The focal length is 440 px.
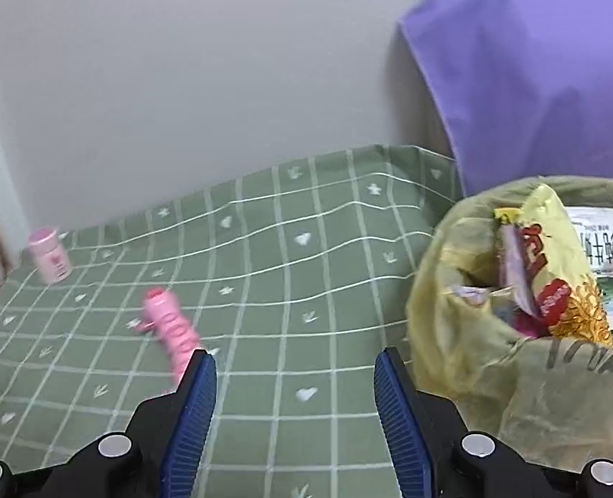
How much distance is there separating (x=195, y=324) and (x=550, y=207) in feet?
1.15

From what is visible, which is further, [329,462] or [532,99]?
[532,99]

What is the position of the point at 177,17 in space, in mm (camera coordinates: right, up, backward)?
(-152, 277, -464)

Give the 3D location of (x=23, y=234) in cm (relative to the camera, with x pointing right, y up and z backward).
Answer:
(-45.4, 2.4, -60.9)

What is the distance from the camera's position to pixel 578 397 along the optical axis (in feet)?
0.67

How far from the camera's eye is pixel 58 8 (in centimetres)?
44.8

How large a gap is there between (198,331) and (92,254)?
26.5 centimetres

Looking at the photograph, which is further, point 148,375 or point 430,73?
point 430,73

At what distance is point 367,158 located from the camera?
0.53 metres

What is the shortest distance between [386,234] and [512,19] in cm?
27.5

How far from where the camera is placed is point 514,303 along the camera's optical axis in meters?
0.27

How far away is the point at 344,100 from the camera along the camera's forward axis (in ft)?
1.69

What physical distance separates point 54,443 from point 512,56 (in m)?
0.57

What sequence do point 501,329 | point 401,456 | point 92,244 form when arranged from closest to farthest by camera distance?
point 401,456 → point 501,329 → point 92,244

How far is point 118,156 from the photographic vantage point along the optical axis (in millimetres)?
560

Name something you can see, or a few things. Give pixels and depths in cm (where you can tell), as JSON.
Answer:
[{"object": "yellow-lined trash bin", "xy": [565, 336]}, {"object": "white carton", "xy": [606, 242], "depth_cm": 29.0}]

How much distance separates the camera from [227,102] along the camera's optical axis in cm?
52.1

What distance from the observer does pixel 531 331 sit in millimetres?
263
